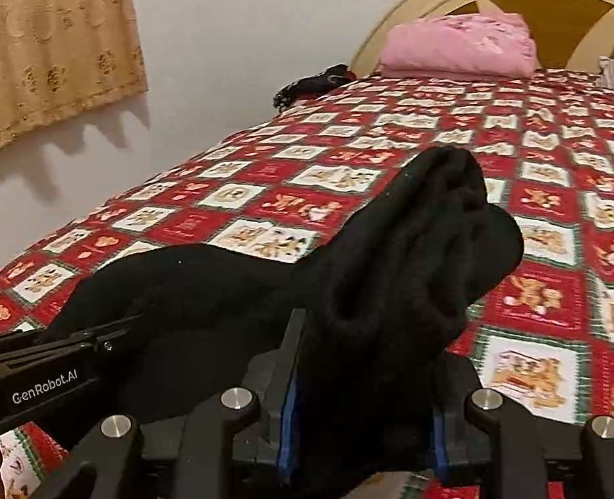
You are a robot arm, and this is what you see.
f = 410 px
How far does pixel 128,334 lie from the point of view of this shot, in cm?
18.6 centimetres
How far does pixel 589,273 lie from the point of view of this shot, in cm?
32.6 centimetres
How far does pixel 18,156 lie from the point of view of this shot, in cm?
111.9 centimetres
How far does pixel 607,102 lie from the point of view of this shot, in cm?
88.5 centimetres
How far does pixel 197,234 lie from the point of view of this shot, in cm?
52.7 centimetres
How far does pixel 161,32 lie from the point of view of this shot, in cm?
151.0 centimetres
